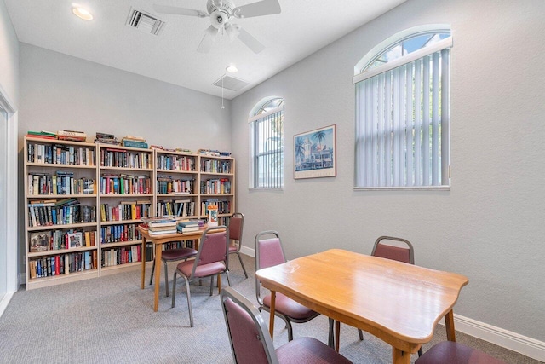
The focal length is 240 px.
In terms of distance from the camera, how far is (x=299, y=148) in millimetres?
3602

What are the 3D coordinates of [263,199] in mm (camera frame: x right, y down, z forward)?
(-160, 319, 4293)

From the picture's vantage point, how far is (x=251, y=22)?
271 cm

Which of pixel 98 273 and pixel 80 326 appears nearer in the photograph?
pixel 80 326

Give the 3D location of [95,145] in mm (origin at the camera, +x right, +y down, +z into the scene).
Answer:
(-2455, -509, 3344)

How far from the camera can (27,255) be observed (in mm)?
2898

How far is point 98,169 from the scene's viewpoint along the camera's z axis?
133 inches

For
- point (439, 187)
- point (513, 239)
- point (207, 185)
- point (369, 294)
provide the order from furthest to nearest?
point (207, 185) > point (439, 187) > point (513, 239) > point (369, 294)

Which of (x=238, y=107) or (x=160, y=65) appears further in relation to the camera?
(x=238, y=107)

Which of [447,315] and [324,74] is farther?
[324,74]

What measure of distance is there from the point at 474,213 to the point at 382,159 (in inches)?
37.3

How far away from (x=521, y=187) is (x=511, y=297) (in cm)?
85

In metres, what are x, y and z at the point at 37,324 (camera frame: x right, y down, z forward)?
(-2.12, 1.28, 2.16)

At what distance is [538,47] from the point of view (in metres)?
1.76

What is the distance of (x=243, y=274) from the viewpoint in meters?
3.46

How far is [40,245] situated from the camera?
302 centimetres

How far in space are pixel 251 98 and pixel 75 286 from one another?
3.89 metres

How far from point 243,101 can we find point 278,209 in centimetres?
228

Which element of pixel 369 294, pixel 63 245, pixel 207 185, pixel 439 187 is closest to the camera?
pixel 369 294

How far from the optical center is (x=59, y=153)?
10.4 ft

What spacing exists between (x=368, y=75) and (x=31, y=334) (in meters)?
4.02

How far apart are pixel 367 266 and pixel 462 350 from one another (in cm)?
58

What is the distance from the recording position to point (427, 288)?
1227 mm
